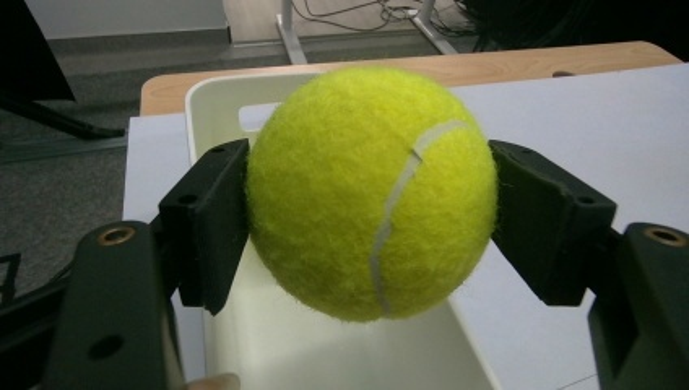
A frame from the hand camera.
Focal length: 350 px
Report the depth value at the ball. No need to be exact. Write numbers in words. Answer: sixty-three millimetres
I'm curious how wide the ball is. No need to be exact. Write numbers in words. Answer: fifty-five millimetres
